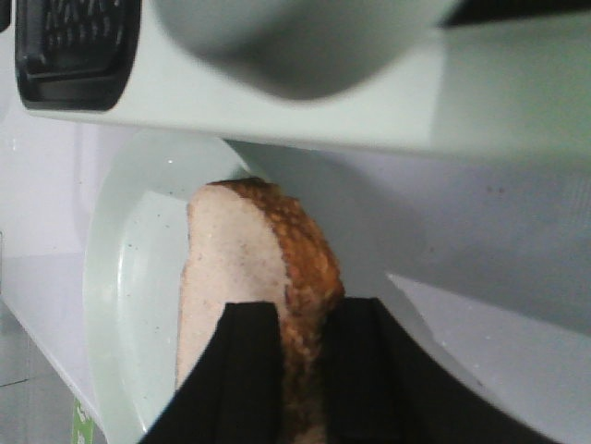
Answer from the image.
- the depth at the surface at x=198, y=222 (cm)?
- 15.5 centimetres
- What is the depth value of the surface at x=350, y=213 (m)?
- 0.151 metres
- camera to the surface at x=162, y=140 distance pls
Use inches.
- 7.9 inches
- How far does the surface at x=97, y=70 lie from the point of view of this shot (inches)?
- 6.1 inches
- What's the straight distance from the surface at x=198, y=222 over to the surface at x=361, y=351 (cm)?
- 8.3 centimetres
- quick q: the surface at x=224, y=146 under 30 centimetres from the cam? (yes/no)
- yes
